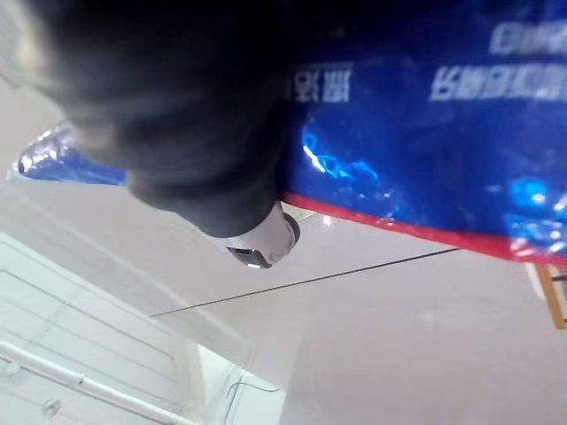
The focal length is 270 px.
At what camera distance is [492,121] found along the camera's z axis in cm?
5.6

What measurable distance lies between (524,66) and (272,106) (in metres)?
0.050

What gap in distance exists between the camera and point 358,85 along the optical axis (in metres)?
0.063

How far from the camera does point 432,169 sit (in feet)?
0.216

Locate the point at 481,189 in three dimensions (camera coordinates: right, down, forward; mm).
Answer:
(47, -8, 61)

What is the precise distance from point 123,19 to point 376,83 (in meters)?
0.052

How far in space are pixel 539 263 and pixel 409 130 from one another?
38 millimetres

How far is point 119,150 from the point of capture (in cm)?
6.2

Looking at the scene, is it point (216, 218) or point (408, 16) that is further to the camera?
point (216, 218)

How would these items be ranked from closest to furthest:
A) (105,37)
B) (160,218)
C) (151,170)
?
1. (105,37)
2. (151,170)
3. (160,218)

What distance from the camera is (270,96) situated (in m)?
0.063

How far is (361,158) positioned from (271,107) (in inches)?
1.08

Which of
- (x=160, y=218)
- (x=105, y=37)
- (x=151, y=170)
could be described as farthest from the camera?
(x=160, y=218)

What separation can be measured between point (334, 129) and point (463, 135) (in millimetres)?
29

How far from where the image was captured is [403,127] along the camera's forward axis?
65 millimetres

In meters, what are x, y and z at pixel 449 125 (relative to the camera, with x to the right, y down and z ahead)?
(0.039, -0.022, 0.060)

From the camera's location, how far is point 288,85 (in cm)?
6.5

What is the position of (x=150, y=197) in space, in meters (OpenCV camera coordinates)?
(-0.037, -0.008, 0.079)

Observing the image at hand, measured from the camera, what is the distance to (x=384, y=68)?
2.41 inches

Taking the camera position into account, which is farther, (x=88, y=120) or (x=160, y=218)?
(x=160, y=218)

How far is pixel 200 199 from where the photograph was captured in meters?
0.076
